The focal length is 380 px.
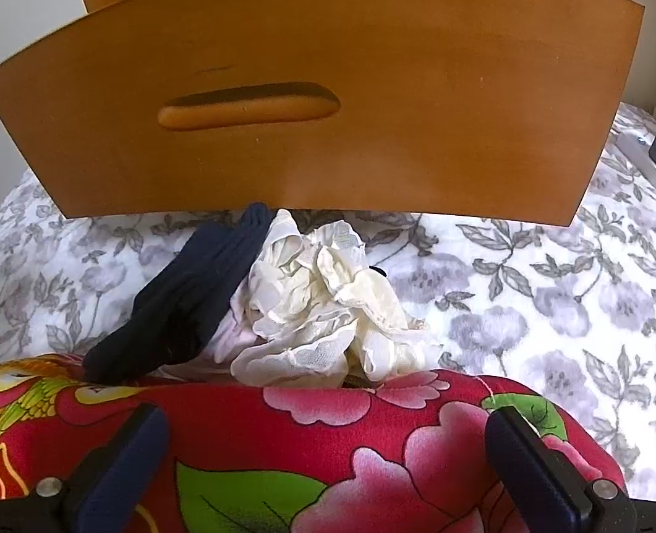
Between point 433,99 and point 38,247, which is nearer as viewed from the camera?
point 433,99

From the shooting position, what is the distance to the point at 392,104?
0.542 ft

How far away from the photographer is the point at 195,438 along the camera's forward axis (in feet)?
0.343

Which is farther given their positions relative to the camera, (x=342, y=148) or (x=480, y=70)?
(x=342, y=148)

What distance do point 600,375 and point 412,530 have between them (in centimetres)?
27.2

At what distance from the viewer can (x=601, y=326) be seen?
0.918ft

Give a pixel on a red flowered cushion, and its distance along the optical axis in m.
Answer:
(378, 509), 0.088 m

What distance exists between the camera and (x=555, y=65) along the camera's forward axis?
12.9 cm

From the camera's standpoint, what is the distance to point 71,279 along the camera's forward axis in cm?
37.9

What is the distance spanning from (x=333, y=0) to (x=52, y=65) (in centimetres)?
15.9

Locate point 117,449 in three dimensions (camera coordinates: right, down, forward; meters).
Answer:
(-0.054, 0.046, 0.078)

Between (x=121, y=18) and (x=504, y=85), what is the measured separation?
0.182 meters

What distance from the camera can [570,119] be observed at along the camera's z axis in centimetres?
14.8

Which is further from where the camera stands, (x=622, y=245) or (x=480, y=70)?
(x=622, y=245)

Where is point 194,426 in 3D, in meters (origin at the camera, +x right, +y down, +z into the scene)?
(-0.043, 0.051, 0.108)

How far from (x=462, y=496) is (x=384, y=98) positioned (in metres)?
0.162

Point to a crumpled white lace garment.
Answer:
(329,305)

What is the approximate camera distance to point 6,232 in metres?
0.470

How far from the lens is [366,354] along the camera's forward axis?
178 mm
